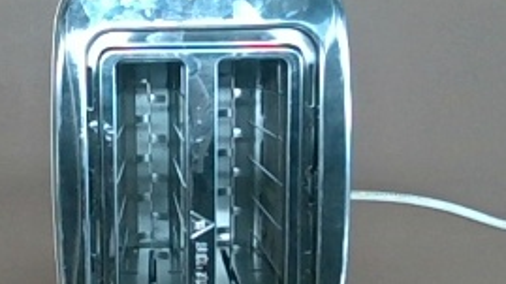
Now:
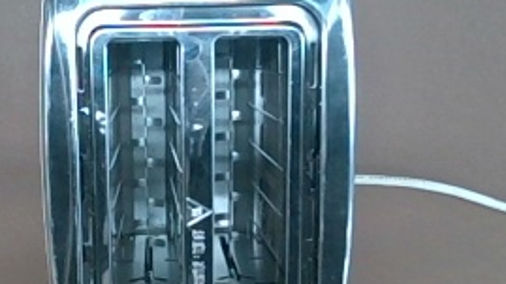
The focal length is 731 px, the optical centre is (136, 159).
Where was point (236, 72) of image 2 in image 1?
[237, 91]
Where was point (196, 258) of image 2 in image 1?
[199, 269]
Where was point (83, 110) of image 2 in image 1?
[92, 127]
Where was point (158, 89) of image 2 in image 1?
[163, 107]
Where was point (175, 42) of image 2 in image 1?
[180, 63]
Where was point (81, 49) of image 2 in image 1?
[91, 69]
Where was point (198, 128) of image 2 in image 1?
[201, 145]
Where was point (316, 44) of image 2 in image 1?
[314, 65]
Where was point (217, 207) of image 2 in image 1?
[219, 221]
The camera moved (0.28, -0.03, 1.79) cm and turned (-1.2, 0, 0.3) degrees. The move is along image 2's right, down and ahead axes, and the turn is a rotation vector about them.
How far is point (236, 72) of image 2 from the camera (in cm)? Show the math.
In image 1: (237, 91)
Lens distortion: small
Without the rotation = (237, 91) rotated by (1.2, 0, -0.3) degrees = (237, 75)
Shift in y = 75 - 72 = 3 px, too small to triangulate
Depth by eye ~ 40.4 cm
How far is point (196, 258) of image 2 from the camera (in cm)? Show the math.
In image 1: (199, 269)
Lens distortion: small
Without the rotation = (199, 269) rotated by (1.2, 0, -0.3) degrees = (199, 253)
Shift in y = 253 - 258 = -5 px, too small to triangulate
Depth by eye ~ 36.6 cm
